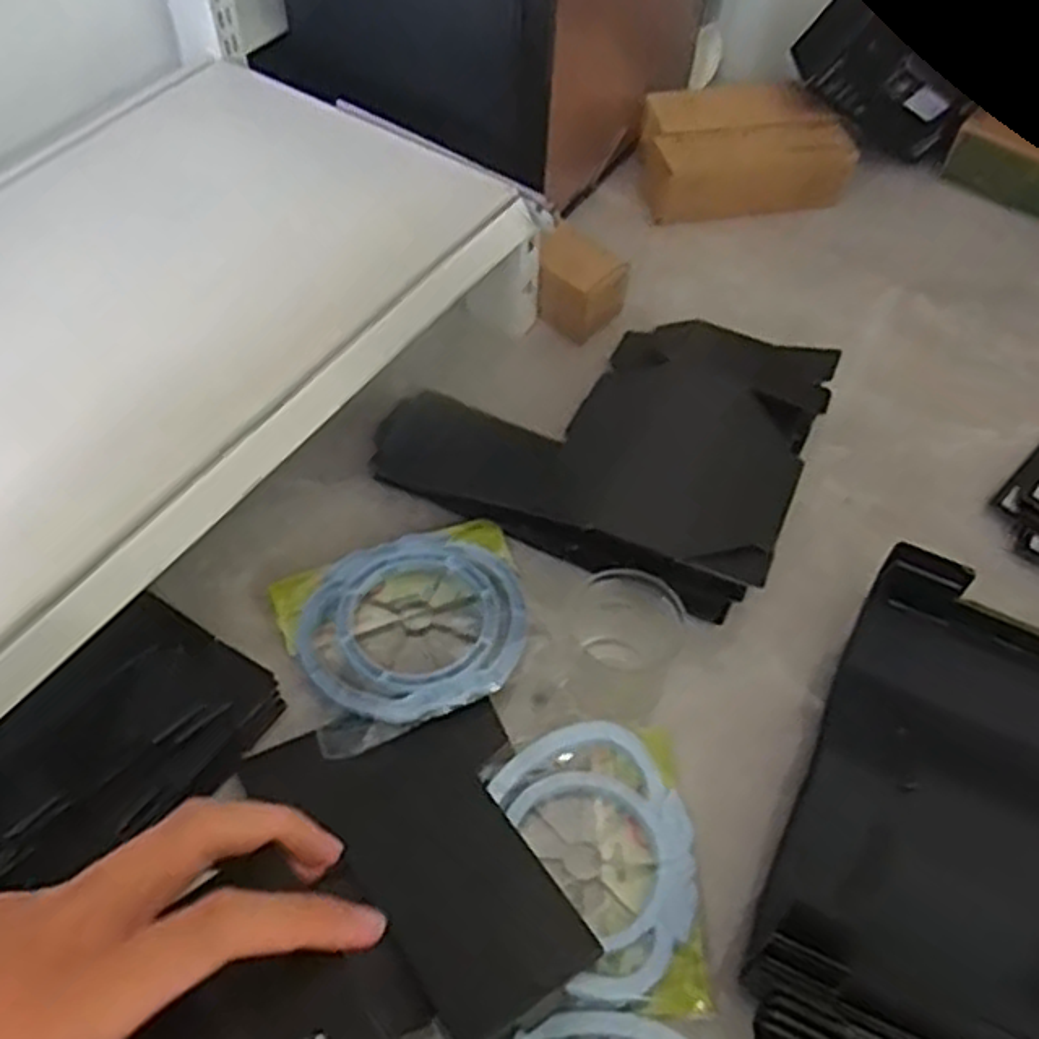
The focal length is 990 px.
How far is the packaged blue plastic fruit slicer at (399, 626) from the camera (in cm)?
72.1
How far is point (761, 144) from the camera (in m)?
1.007
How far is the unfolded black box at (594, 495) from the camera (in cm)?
82.2
